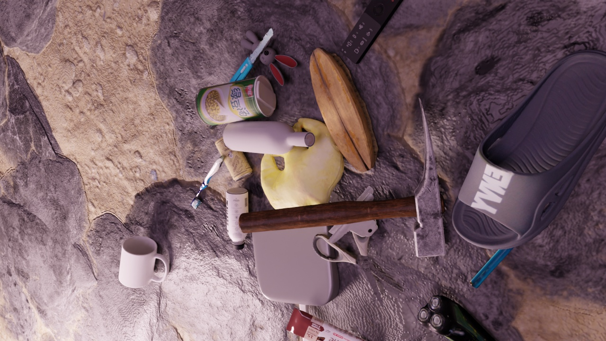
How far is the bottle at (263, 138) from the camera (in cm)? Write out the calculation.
Opposite edges: (222, 133), (315, 141)
Actual size ~ 14.8 cm
Size in pixels = sqrt((315 - 222)**2 + (141 - 133)**2) = 93 px
Focal length ~ 430 px
Distance = focal length * actual size / size in pixels = 430 * 14.8 / 93 = 68.4 cm
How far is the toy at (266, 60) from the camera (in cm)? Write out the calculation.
Opposite edges: (246, 31), (295, 67)
Actual size ~ 9.9 cm
Size in pixels = sqrt((295 - 246)**2 + (67 - 31)**2) = 61 px
Distance = focal length * actual size / size in pixels = 430 * 9.9 / 61 = 69.8 cm
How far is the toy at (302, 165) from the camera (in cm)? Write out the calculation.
Opposite edges: (302, 117), (302, 206)
Actual size ~ 14.3 cm
Size in pixels = 206 - 117 = 89 px
Distance = focal length * actual size / size in pixels = 430 * 14.3 / 89 = 69.1 cm
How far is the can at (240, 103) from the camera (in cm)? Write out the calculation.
Opposite edges: (195, 107), (275, 95)
Actual size ~ 13.6 cm
Size in pixels = sqrt((275 - 195)**2 + (107 - 95)**2) = 81 px
Distance = focal length * actual size / size in pixels = 430 * 13.6 / 81 = 72.2 cm
